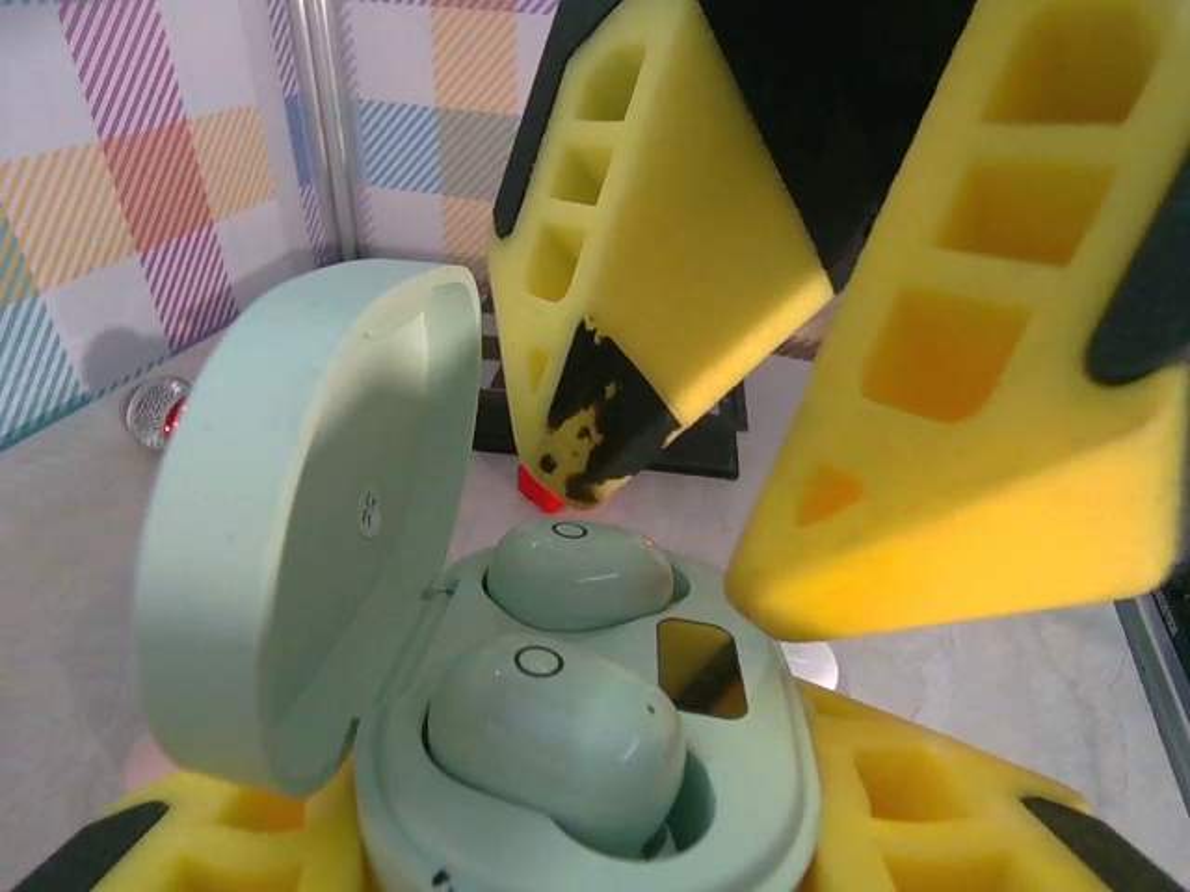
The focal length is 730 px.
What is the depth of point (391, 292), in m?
0.06
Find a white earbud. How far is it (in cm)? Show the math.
Pixel: (540, 723)
Opposite edges: (445, 676), (675, 793)
Apparent span = sqrt((675 - 445)**2 + (793 - 676)**2) = 258 px
Actual span ~ 2.0 cm
Depth = focal length * actual span / apparent span = 730 * 2.0 / 258 = 5.7 cm
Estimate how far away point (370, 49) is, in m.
0.72
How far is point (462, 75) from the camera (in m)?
0.71
